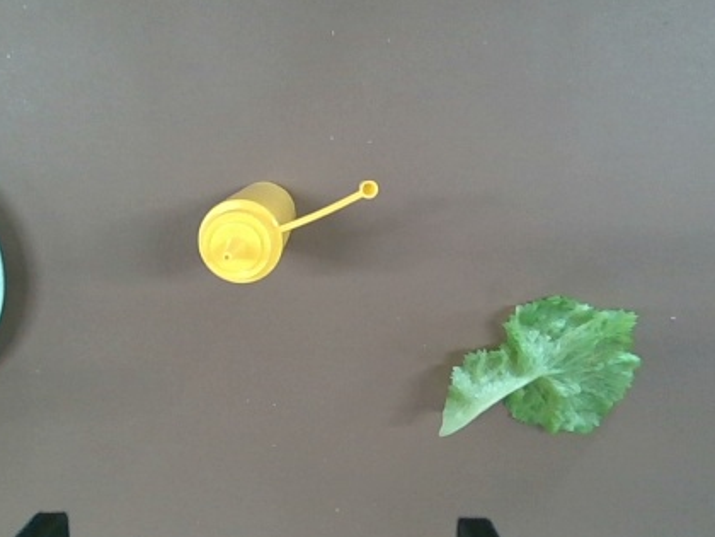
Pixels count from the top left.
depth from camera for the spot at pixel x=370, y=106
48.8 cm
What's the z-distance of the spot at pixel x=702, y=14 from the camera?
48.9 cm
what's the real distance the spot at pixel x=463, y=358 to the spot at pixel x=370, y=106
21.0 cm
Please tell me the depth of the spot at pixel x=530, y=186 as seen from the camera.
50.8 cm
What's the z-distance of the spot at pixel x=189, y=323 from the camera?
51.5 cm
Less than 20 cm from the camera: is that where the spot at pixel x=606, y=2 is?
No
